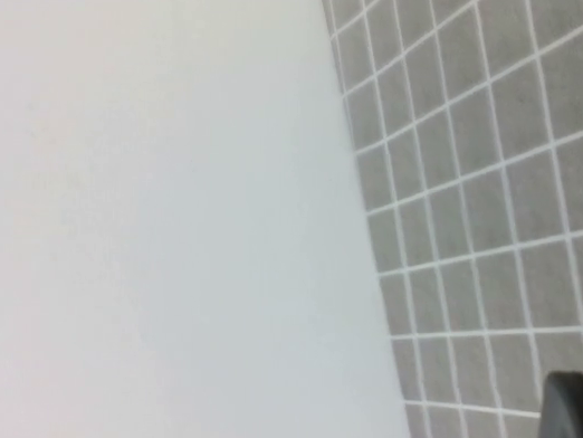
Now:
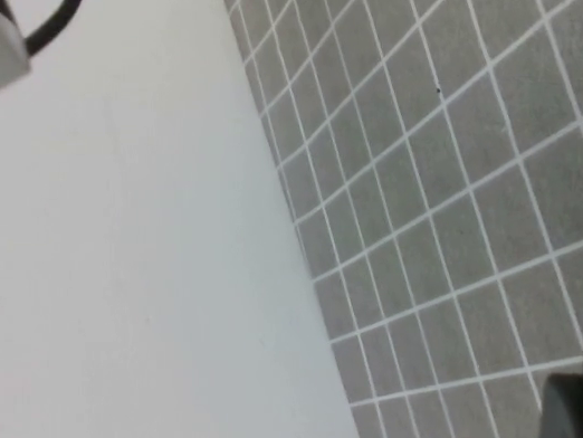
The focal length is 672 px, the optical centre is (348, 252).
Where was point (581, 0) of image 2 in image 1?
out of view
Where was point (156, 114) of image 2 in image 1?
out of view
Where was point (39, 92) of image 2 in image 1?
out of view
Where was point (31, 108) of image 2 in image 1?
out of view
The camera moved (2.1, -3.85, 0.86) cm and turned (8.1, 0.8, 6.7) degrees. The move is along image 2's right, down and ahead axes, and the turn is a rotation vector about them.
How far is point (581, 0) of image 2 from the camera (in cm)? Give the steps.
Match in image 1: out of view, so can't triangulate
Estimated depth ~ 29.0 cm
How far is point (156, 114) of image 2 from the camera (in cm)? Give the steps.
Match in image 1: out of view, so can't triangulate
Estimated depth ~ 50.3 cm
